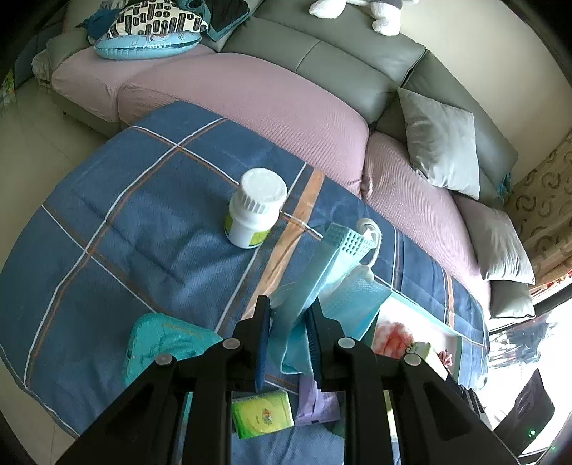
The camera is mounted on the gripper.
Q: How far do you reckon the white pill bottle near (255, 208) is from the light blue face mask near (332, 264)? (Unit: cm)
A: 13.2 cm
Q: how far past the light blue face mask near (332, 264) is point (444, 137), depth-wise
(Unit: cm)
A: 46.3 cm
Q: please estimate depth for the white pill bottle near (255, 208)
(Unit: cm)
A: 21.0 cm
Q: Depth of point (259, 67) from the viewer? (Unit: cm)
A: 57.6 cm
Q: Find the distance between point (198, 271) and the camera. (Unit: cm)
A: 24.0 cm
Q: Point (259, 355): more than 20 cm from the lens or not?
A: no
